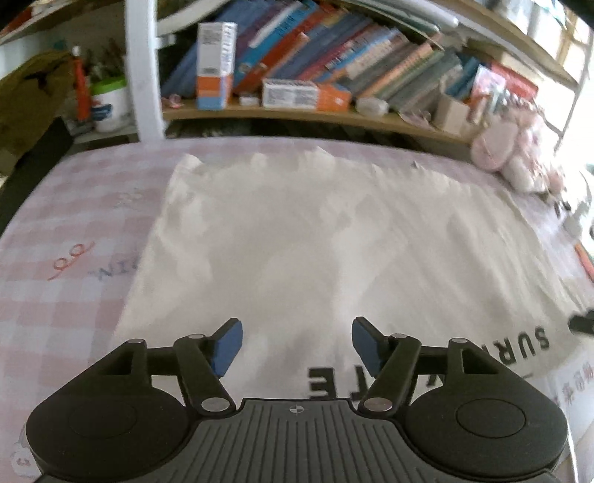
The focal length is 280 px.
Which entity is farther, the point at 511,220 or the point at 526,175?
the point at 526,175

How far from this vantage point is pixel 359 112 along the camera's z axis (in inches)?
17.25

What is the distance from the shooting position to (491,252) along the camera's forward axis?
28.9 centimetres

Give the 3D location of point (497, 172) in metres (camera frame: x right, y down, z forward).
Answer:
(0.438, -0.186, 0.476)

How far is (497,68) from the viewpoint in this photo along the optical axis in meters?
0.40

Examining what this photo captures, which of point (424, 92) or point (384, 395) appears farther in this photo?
point (424, 92)

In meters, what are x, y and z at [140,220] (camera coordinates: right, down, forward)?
(-0.164, -0.038, 0.254)

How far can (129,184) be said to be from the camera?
294mm

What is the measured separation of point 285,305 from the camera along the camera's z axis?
0.21 metres

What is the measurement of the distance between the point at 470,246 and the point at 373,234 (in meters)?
0.13

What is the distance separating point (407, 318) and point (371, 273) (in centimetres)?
5.3

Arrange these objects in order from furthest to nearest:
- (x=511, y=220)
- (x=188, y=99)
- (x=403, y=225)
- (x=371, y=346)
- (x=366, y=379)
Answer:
(x=188, y=99) > (x=511, y=220) > (x=403, y=225) > (x=366, y=379) > (x=371, y=346)

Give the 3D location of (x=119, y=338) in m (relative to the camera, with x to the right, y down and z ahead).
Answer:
(-0.133, 0.061, 0.170)

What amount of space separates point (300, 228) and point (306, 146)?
18.6cm

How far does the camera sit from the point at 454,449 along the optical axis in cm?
4.0

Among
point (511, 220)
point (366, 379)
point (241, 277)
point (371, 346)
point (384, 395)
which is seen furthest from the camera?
point (511, 220)

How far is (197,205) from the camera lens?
0.908 feet

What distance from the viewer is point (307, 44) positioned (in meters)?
0.37

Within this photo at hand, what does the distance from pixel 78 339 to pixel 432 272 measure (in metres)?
0.32

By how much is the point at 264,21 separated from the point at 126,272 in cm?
42.4

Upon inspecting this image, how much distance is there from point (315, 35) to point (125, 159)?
0.36 meters

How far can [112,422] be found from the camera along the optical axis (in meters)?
0.04

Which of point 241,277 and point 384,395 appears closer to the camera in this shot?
point 384,395
